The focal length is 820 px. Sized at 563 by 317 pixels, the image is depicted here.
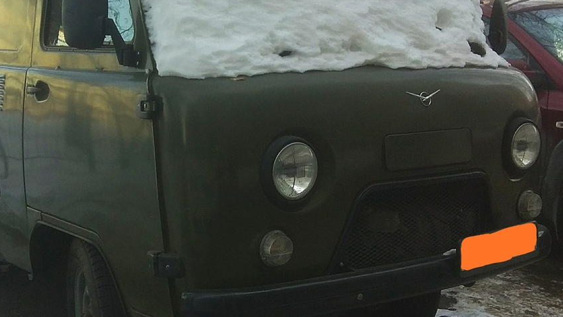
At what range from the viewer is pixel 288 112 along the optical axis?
297 centimetres

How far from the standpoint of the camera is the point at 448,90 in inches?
134

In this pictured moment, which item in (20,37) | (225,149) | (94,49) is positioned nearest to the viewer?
(225,149)

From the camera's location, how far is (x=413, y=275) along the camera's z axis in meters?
3.26

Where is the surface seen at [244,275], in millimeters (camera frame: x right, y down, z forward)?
(-135, 420, 2954)

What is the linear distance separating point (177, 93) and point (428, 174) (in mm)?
1095

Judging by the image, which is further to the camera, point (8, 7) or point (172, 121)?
point (8, 7)

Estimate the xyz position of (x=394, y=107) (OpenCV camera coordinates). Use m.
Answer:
(0.44, -0.20, 3.23)

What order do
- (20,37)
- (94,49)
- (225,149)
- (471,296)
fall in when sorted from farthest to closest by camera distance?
(471,296) > (20,37) > (94,49) > (225,149)

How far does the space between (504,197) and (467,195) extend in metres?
0.18

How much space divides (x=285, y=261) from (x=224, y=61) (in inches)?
30.1

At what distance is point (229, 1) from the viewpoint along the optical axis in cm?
313

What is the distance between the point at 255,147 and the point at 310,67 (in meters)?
0.43

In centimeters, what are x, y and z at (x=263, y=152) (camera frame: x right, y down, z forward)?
(-7, -2, 292)

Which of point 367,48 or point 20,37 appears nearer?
point 367,48

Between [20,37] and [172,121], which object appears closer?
[172,121]

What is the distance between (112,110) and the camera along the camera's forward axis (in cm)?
317

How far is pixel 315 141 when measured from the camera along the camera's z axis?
3.05 meters

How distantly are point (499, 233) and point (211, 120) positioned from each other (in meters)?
1.46

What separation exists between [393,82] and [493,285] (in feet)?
9.11

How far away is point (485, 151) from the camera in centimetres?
353

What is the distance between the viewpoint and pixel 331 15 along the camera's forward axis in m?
3.33

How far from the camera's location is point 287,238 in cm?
300
